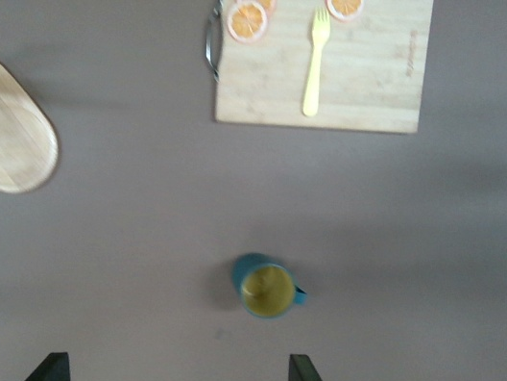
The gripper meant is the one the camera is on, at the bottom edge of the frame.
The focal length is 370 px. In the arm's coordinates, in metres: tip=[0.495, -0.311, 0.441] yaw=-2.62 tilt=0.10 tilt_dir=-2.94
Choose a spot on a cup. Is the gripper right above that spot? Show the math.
Cup: at (267, 288)
Spot straight below the gripper: (171, 241)
Gap right in the picture ~ 0.150 m
Gap up in the picture ~ -0.076 m
Picture right, in the arm's axes = (cos(yaw), sin(yaw)) = (cos(-2.62), sin(-2.62)) = (-0.867, -0.498)
Picture up, in the arm's axes = (-sin(yaw), cos(yaw)) = (0.498, -0.867)
Move = gap right * picture right + gap up * picture up = 0.150 * (-0.867, -0.498) + (-0.076) * (0.498, -0.867) = (-0.168, -0.009) m
Target = tip + move = (0.495, -0.311) + (-0.168, -0.009) = (0.327, -0.320) m
Length of the move = sqrt((-0.168)**2 + (-0.009)**2) = 0.168 m
Lined up (within 0.02 m)? 0.168 >= 0.02, so no
